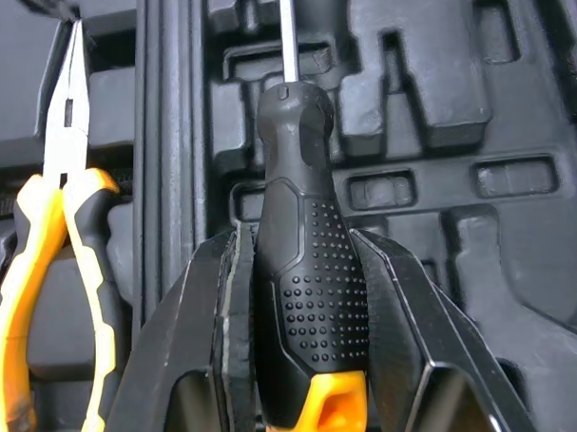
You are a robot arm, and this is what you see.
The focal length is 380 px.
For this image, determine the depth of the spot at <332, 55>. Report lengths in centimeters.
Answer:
14.0
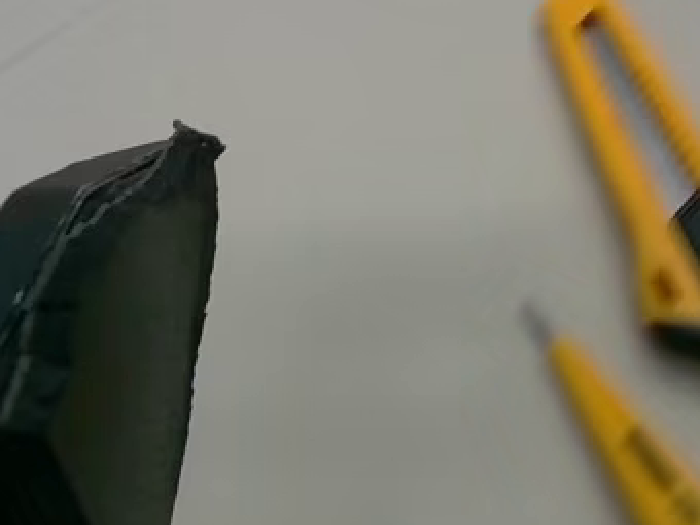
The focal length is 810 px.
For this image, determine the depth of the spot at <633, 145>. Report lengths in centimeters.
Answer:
23.5
